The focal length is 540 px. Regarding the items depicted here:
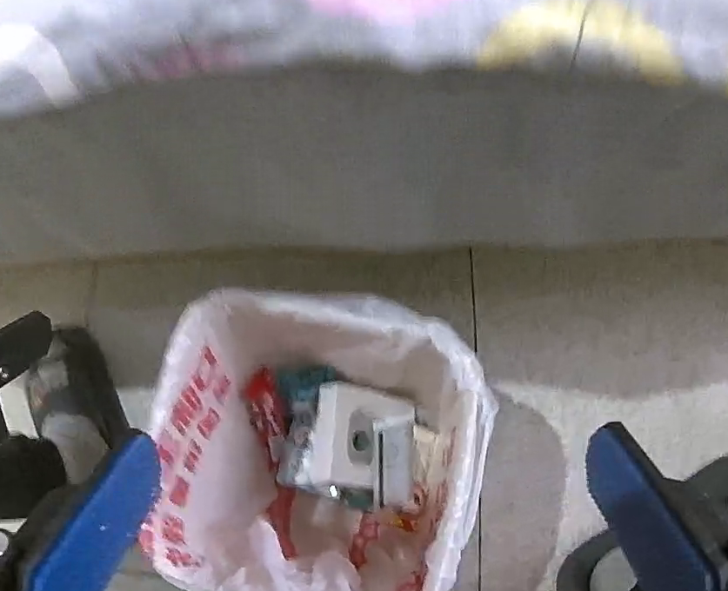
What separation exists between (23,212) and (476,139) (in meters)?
0.31

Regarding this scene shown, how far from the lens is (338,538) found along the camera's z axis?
50.6 centimetres

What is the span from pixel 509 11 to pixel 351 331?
0.822 ft

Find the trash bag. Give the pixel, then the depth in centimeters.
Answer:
(322, 474), 48.6 centimeters

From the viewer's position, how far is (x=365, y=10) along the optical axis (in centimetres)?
18.1

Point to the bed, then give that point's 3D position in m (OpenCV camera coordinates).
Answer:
(378,75), at (0.005, -0.086, 0.197)

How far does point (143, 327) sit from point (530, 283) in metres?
0.47

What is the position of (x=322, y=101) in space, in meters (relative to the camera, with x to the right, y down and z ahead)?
(-0.018, -0.084, 0.221)

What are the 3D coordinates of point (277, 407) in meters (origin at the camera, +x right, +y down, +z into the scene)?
(-0.083, 0.107, 0.502)

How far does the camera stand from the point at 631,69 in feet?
0.59

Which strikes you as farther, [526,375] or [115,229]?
[526,375]

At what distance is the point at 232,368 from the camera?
18.17 inches

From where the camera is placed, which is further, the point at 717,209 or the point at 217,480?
the point at 217,480

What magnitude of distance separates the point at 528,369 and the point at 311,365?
0.24 m

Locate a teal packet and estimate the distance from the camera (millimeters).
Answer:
[304,379], 521 millimeters

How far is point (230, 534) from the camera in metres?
0.41

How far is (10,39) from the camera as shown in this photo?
0.20m

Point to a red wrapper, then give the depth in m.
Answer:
(265, 409), 0.494 m

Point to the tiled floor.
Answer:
(683, 353)

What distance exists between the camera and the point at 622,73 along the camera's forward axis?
0.602ft

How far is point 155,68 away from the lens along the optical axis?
0.674 feet
